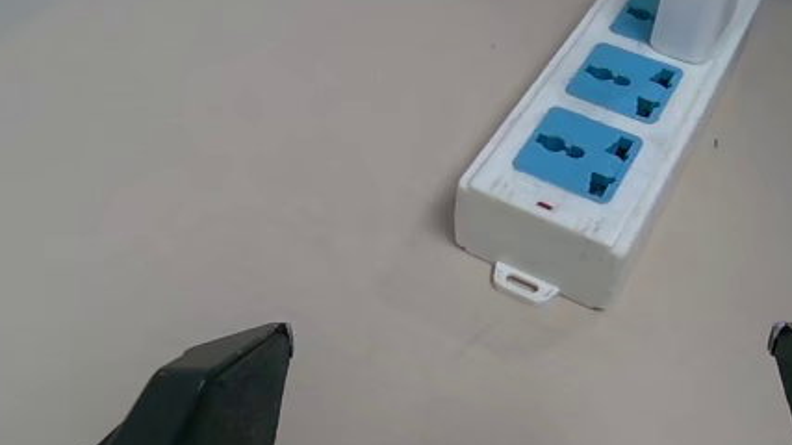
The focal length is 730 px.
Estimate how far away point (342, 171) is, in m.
0.267
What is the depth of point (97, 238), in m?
0.247
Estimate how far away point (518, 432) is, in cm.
21.4
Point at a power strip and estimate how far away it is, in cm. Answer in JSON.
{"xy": [561, 193], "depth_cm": 22.6}
